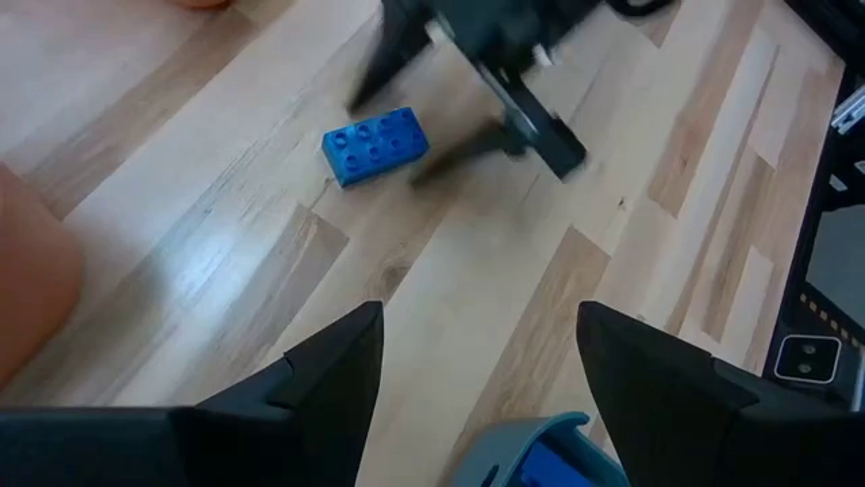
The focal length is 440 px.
Query: How do I reposition the tool tip sideways and up or down so it's aimed at the blue block at (383, 142) in m? Just the number. Count right and up as positive.
Result: (-0.046, 0.022)
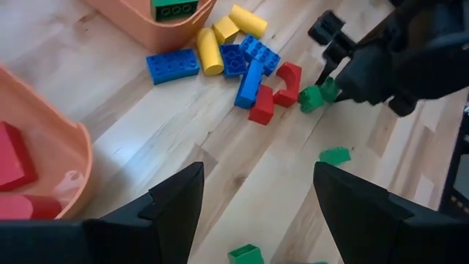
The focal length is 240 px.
Query: How do I reposition the tool tip sideways and up or down so it's aimed at the blue block at (174, 65) in m? Just the number. Count right and up as positive.
Result: (-0.093, 0.034)
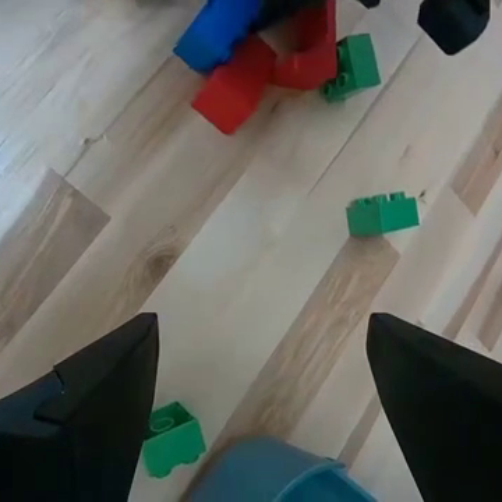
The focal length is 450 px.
Query: How do I reposition the tool tip sideways and up or down so it's aimed at the blue block at (218, 29) in m? Just the number. Use signs: + is right and up.
Result: (-0.010, 0.085)
